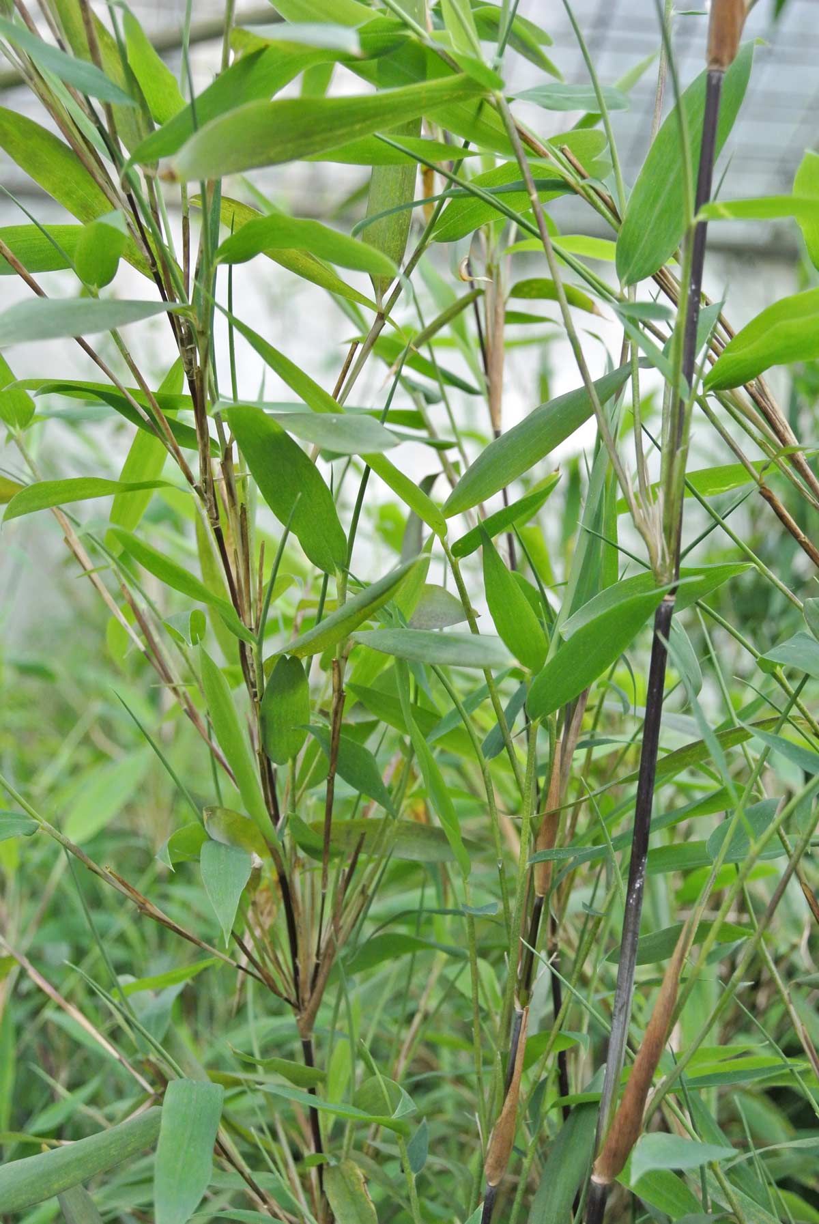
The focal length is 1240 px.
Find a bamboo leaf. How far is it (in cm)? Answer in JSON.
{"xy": [306, 126], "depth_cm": 40.0}
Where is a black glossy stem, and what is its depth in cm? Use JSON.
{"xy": [654, 680], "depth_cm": 44.8}
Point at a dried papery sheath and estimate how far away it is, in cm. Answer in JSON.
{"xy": [641, 1074], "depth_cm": 44.1}
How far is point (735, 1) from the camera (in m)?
0.418
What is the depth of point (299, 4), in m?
0.458
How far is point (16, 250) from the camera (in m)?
0.538
